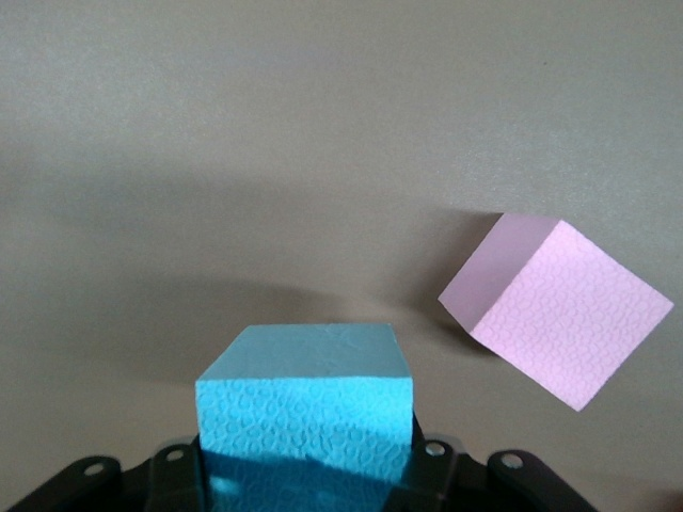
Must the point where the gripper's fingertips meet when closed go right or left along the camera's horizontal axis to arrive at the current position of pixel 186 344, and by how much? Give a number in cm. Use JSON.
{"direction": "left", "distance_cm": 8.0}

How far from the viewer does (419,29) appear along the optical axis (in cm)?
20.8

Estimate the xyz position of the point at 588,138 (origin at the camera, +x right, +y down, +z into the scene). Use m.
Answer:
(0.128, -0.063, 0.214)

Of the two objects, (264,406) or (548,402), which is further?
(548,402)

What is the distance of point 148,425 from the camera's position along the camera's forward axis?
24.7cm

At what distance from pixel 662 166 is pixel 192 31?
0.836 ft

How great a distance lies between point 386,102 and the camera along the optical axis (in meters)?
0.214

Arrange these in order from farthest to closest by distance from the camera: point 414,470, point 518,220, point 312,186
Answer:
point 312,186
point 518,220
point 414,470

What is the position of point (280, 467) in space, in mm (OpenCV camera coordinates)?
(-17, 57, 112)

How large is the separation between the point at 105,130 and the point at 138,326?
0.110 meters

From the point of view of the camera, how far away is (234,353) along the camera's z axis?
13.4 cm

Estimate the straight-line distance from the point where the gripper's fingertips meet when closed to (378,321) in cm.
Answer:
7.9

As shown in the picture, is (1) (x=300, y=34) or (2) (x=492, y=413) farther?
(2) (x=492, y=413)

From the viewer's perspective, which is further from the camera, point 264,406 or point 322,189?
point 322,189

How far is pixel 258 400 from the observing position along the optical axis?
0.110 meters

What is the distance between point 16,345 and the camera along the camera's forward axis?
241 millimetres

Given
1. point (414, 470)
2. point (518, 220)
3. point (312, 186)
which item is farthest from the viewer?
point (312, 186)

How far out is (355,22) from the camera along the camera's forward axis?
0.208m

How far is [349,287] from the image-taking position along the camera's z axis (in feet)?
0.755

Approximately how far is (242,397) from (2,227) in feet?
0.692

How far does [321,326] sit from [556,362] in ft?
0.321

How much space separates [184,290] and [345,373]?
0.496 ft

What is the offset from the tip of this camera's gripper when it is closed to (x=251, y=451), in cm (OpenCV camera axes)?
(-1.4, -0.7, -5.2)

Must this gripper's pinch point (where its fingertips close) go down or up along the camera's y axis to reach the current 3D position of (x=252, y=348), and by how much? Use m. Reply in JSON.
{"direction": "up", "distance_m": 0.029}

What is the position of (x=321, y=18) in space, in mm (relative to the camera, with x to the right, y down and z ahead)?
(-11, -121, 208)

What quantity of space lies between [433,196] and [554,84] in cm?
8.3

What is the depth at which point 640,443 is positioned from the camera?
0.242 metres
